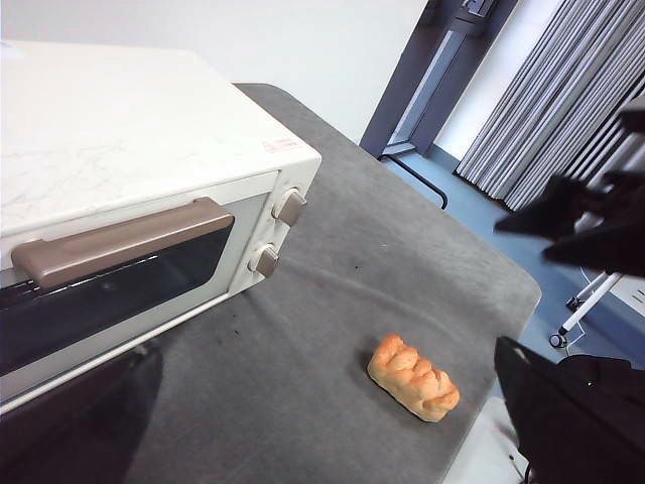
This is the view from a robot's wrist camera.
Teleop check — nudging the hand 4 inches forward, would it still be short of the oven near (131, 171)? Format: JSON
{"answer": true}
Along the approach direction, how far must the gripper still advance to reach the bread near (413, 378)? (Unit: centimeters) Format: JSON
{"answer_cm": 32.0}
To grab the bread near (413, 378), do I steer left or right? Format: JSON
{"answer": "right"}
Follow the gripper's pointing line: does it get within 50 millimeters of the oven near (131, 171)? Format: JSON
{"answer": false}
